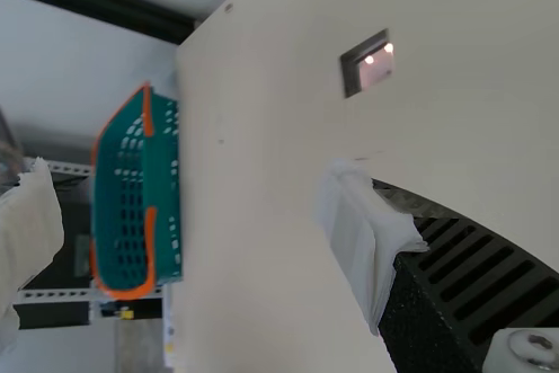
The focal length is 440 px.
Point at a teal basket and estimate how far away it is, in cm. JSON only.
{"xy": [161, 188], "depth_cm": 73.8}
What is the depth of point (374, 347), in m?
0.423
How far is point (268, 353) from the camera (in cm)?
54.5
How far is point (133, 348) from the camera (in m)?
2.652
